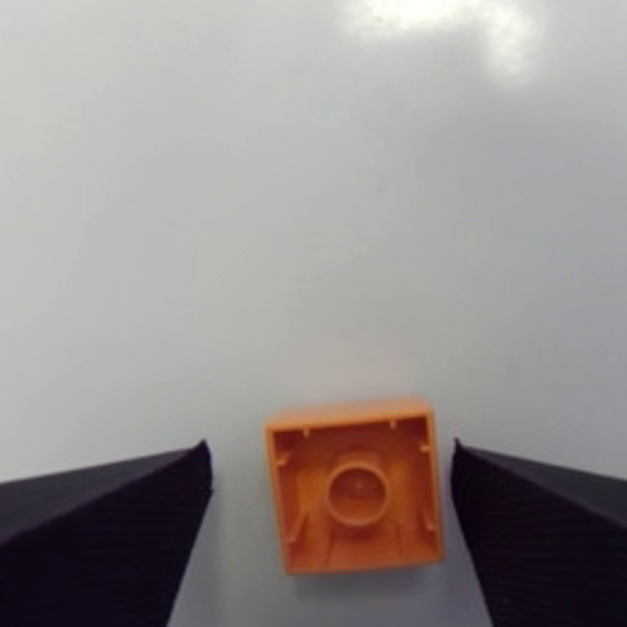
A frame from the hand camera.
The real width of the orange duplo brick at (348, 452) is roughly 0.031 m.
